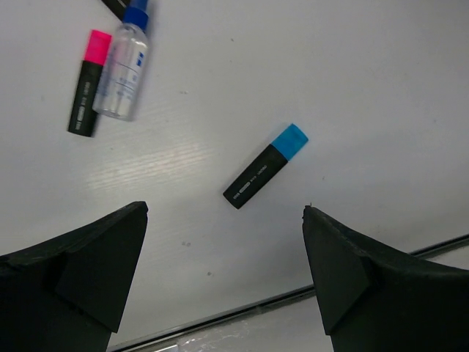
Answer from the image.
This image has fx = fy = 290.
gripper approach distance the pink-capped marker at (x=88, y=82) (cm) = 16.7
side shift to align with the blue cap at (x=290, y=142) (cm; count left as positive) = -6.3
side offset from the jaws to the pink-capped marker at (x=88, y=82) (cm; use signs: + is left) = 13.9
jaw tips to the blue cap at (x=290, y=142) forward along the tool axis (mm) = 138
